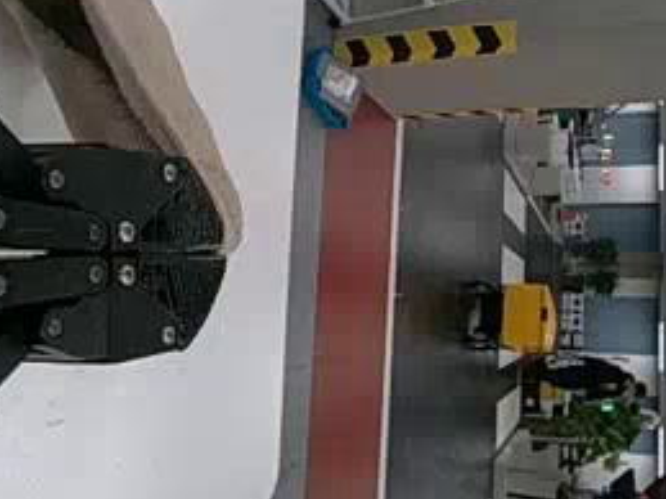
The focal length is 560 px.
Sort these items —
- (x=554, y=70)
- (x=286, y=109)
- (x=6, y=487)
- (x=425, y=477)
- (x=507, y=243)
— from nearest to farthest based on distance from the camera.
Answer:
(x=6, y=487)
(x=286, y=109)
(x=554, y=70)
(x=425, y=477)
(x=507, y=243)

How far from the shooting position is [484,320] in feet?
15.572

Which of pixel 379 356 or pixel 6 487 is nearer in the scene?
pixel 6 487

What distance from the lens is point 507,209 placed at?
6.877 m

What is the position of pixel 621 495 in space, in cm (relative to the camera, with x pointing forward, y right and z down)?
(557.5, 307.2, 263.8)

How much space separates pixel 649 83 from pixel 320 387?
1979 mm

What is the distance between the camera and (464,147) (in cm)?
476.5

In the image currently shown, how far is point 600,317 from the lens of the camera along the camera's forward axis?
1324.8cm

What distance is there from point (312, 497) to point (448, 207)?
2582 millimetres

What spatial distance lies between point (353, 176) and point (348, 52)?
575mm

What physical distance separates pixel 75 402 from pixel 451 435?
439.4cm

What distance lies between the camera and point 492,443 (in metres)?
5.978

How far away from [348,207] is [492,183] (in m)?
3.694

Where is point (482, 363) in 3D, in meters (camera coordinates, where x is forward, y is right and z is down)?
(5.514, 1.515, 1.163)

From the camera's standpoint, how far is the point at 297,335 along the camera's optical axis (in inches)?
87.71

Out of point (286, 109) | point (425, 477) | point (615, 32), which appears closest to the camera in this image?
point (286, 109)

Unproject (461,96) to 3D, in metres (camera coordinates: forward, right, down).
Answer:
(2.689, 0.635, -0.754)

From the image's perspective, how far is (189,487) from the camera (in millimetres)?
490

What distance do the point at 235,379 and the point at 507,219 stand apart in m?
6.758

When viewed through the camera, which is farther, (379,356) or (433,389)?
(433,389)

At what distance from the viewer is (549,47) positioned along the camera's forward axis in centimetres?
211.4

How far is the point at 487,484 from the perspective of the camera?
5.668 metres

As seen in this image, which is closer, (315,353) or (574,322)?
(315,353)
